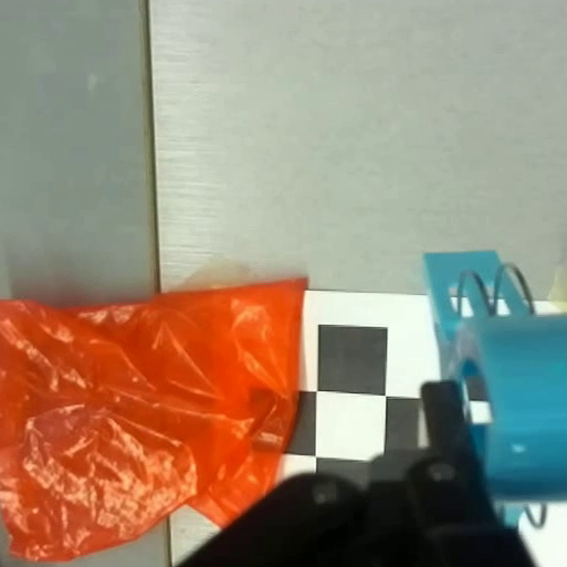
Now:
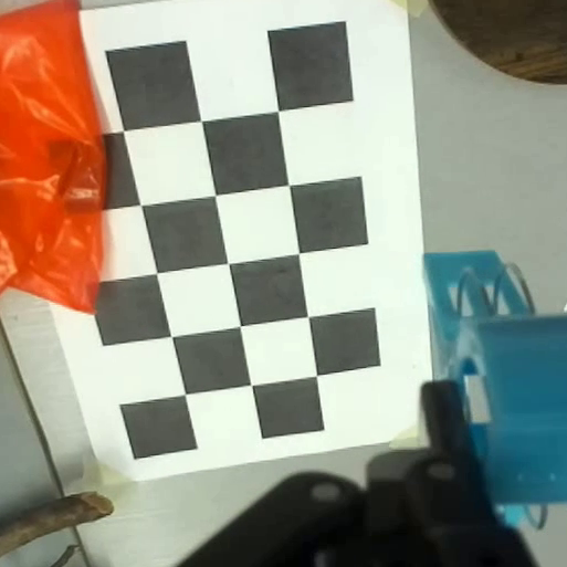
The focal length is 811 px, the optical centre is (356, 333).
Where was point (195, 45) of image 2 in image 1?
[394, 333]
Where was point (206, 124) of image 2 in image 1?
[389, 398]
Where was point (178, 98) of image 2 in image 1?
[370, 373]
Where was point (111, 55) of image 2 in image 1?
[322, 329]
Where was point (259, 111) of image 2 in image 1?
hidden
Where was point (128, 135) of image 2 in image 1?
[320, 395]
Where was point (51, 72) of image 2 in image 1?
[270, 335]
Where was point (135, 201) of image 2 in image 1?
[311, 452]
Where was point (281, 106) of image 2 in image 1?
hidden
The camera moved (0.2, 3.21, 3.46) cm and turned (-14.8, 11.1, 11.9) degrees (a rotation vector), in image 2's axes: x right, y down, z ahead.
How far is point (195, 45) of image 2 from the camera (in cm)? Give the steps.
In image 1: (394, 333)
Lens distortion: small
Corrected for the turn = (394, 333) rotated by (14.8, -11.1, -11.9) degrees = (211, 127)
Disparity in y = 127 - 45 = 82 px
Pixels from centre = 127 - 333 = -206 px
Depth = (focal length * move down - pixels from centre * move ahead) / disparity = (811 * 3.21 - (-206) * 3.46) / 82 = (2603.31 - (-712.76)) / 82 = 3316.07 / 82 = 40.4 cm
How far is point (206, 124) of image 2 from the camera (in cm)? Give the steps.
In image 1: (389, 398)
Lens distortion: small
Corrected for the turn = (389, 398) rotated by (14.8, -11.1, -11.9) degrees = (221, 196)
Disparity in y = 196 - 124 = 72 px
Pixels from centre = 196 - 333 = -137 px
Depth = (focal length * move down - pixels from centre * move ahead) / disparity = (811 * 3.21 - (-137) * 3.46) / 72 = (2603.31 - (-474.02)) / 72 = 3077.33 / 72 = 42.7 cm
